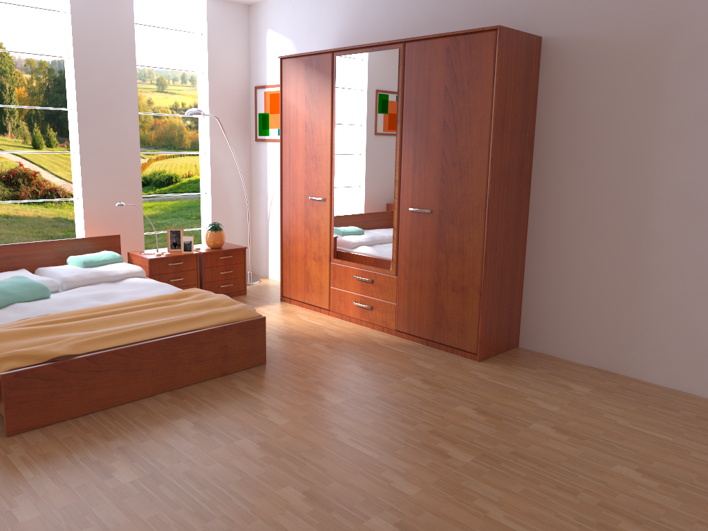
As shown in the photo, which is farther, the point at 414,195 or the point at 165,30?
the point at 165,30

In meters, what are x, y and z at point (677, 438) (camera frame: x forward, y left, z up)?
(2.87, -1.51, -0.81)

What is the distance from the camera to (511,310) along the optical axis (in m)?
4.00

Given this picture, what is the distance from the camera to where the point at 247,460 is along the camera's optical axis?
258cm

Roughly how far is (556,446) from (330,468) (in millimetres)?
1036

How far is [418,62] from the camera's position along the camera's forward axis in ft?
12.7

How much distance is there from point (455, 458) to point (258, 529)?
928 mm

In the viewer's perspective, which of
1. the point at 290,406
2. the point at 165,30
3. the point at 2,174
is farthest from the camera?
the point at 165,30

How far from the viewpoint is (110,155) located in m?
5.09

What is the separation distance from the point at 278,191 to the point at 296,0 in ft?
5.54

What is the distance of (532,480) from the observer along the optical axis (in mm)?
2469

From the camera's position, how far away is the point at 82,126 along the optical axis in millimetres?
4896

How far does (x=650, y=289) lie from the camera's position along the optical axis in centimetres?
348

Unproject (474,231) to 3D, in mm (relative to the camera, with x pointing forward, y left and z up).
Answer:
(3737, -735, 209)

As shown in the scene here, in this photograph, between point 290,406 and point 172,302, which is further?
point 172,302

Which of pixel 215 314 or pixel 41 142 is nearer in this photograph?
pixel 215 314

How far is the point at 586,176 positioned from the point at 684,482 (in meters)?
1.84

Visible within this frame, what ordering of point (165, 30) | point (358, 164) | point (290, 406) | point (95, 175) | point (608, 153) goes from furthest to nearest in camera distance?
point (165, 30) > point (95, 175) > point (358, 164) > point (608, 153) > point (290, 406)

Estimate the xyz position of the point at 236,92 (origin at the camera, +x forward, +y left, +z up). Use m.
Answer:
(5.83, 1.12, 1.64)

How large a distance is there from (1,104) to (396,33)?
430cm

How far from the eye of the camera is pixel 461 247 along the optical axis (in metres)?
3.82

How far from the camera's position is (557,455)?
267 cm

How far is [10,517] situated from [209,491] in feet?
2.23
